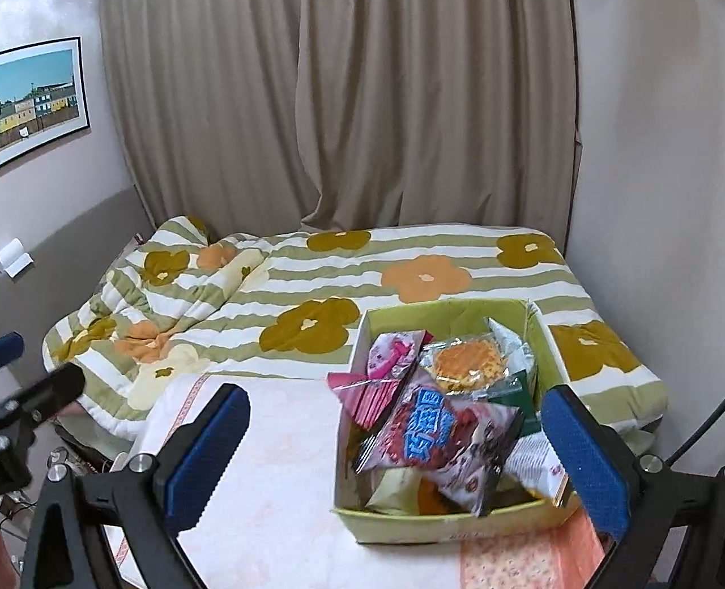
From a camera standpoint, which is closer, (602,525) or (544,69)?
(602,525)

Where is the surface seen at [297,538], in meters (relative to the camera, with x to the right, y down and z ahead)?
(-0.086, 0.297, 0.345)

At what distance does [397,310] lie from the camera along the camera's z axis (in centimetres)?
49.9

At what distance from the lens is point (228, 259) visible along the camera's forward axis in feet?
4.341

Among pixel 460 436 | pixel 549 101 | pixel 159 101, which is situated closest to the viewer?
pixel 460 436

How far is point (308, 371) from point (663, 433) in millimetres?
980

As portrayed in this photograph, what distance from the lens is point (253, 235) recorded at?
171.7 cm

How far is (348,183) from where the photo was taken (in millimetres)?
1467

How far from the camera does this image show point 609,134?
0.869m

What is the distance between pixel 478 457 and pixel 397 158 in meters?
1.383

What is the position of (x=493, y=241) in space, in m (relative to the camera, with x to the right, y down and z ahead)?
(0.492, -0.200, 1.238)

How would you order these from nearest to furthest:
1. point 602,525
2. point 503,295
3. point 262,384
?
point 602,525, point 262,384, point 503,295

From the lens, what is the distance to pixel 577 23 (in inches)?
33.05

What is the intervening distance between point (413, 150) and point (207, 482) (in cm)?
143.7

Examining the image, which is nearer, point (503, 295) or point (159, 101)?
point (503, 295)

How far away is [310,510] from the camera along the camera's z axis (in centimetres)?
37.7

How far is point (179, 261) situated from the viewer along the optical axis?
125.1 centimetres

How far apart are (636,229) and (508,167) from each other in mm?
654

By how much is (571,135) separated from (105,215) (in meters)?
2.111

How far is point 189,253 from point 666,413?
1.719m

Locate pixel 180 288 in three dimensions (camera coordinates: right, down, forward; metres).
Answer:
(-0.652, -0.019, 1.128)

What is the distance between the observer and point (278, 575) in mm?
302

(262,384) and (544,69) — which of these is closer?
(262,384)
